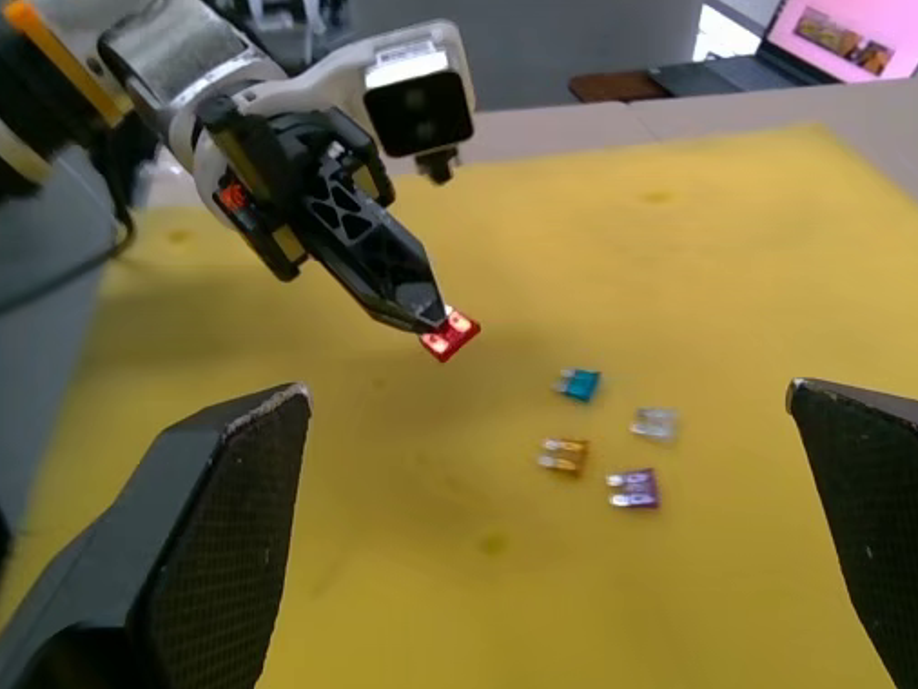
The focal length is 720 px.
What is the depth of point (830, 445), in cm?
9.3
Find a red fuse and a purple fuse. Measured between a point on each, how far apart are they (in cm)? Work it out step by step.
Red fuse: pixel (441, 343), depth ≈ 26.0 cm
Purple fuse: pixel (635, 488), depth ≈ 29.3 cm
Gap across the image ≈ 9.7 cm
Depth gap = 29.3 − 26.0 = 3.3 cm
Distance = √(gap across the image² + depth gap²) = √(9.7² + 3.3²) = 10.2 cm
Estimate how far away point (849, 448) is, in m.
0.088
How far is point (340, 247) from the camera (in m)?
0.253
